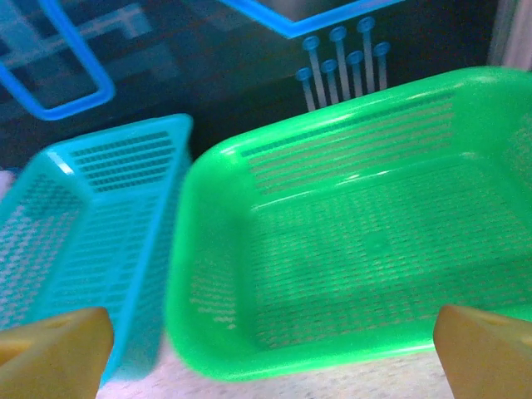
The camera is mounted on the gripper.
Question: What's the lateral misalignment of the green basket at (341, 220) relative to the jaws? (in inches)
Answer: About 3.3in right, I think.

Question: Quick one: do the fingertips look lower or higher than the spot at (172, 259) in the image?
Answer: The fingertips are lower in the image.

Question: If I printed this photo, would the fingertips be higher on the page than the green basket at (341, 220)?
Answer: No.

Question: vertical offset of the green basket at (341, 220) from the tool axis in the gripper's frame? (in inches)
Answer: Move 4.5in down.

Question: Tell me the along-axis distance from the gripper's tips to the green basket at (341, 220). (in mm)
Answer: Something like 262mm.

